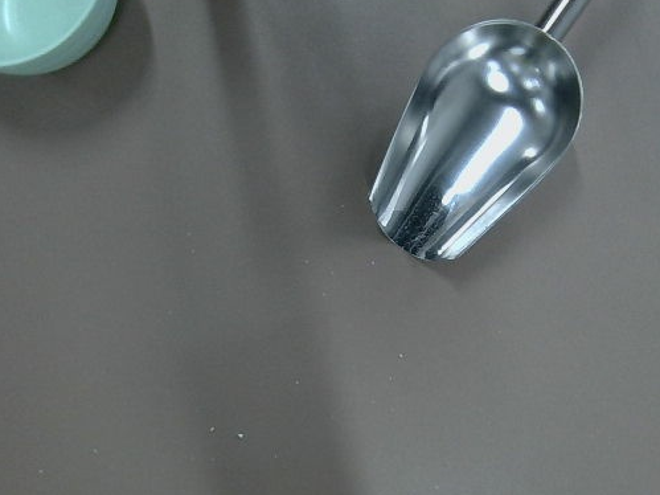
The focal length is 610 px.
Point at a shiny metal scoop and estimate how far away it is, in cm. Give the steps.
Position in the image: (491, 117)
Endpoints: (421, 76), (565, 147)
Size in pixels = √((565 - 421)² + (147 - 76)²) = 161 px
Actual size ≈ 9.6 cm
Distance = focal length · actual size / size in pixels = 610 · 9.6 / 161 = 36.4 cm
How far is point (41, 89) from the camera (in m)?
0.429
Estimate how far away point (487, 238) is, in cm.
39.5
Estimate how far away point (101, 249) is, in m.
0.419
